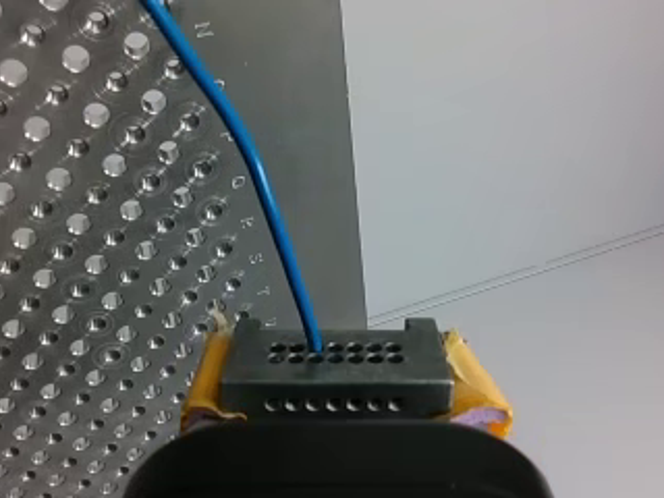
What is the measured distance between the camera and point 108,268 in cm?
25.4

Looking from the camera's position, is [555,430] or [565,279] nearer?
[555,430]

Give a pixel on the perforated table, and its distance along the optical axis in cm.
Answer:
[7,258], 23.7 cm

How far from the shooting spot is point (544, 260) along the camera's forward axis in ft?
4.517

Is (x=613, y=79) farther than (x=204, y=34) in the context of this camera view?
Yes

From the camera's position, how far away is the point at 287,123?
24.4 cm

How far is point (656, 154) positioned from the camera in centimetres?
130.8

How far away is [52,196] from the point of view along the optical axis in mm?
230

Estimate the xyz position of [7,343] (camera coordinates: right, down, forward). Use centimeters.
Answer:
(-13.5, 3.9, 25.8)

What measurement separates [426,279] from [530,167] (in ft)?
0.983

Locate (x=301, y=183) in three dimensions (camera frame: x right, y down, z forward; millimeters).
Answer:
(-13, -27, 262)

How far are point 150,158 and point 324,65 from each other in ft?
0.243

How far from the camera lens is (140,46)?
0.691ft

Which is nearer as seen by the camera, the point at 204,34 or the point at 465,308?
the point at 204,34

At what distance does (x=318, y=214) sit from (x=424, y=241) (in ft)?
3.224

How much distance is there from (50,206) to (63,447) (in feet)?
0.443

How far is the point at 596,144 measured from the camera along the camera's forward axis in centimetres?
123.7

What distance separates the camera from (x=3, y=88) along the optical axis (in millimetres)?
204
